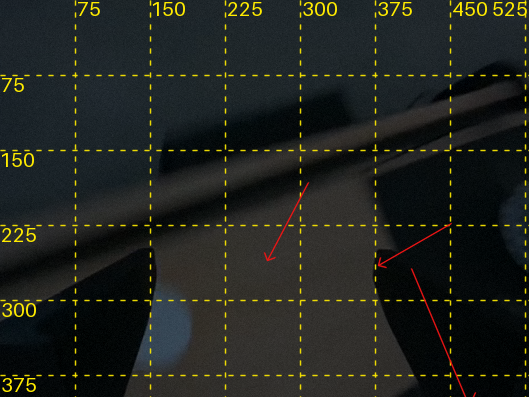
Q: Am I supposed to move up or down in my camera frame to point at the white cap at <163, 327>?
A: Down.
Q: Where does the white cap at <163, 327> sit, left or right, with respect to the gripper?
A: Left.
